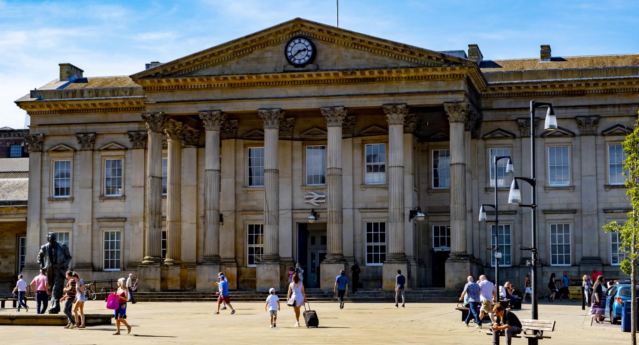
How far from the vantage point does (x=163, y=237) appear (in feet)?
165

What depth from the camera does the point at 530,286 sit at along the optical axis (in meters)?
43.0

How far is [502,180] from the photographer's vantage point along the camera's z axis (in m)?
46.8

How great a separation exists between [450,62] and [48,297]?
69.1 feet

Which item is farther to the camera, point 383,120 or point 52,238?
point 383,120

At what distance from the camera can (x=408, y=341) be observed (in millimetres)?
22688

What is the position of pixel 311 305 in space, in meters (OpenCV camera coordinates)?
(-0.35, 5.78, 38.31)

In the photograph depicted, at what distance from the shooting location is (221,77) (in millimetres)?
43594

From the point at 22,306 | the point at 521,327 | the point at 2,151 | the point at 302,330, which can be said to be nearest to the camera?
the point at 521,327

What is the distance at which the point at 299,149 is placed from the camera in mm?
46656

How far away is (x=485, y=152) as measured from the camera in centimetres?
4681

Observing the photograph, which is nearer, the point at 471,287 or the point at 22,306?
the point at 471,287

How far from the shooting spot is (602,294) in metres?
30.1

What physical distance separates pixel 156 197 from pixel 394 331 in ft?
70.9

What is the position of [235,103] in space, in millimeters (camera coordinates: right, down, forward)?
(-4162, -3430, 44031)

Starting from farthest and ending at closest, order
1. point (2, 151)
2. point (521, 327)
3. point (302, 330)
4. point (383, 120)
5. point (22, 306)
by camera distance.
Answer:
point (2, 151) > point (383, 120) > point (22, 306) > point (302, 330) > point (521, 327)

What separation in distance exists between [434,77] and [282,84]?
24.4 feet

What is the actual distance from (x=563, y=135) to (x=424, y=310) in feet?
53.4

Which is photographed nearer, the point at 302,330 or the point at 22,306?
the point at 302,330

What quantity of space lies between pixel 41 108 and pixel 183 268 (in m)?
12.8

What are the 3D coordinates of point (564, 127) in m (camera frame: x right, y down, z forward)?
(12.73, -2.34, 46.00)

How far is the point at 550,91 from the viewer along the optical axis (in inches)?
1804

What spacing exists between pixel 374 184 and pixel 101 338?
24.7m
